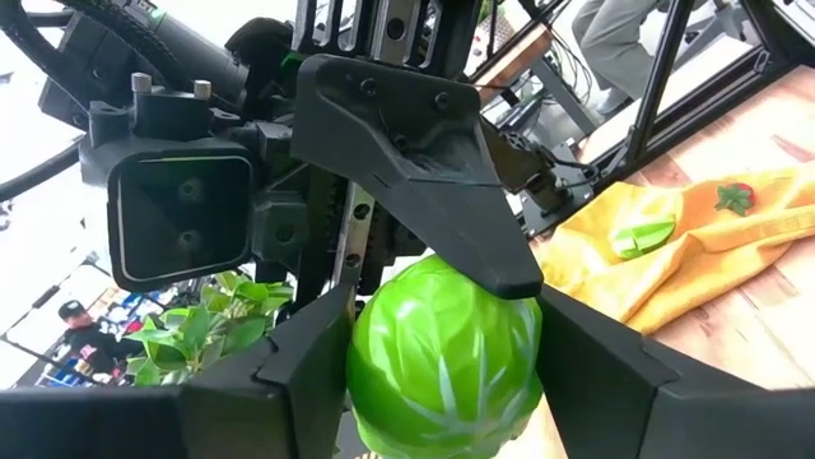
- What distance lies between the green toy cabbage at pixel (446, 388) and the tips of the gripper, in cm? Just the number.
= 3.2
